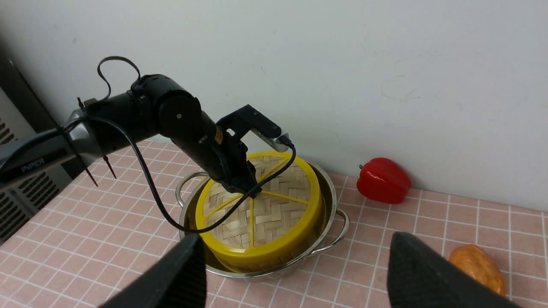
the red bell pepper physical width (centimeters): 9.0
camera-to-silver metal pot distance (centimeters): 68.1
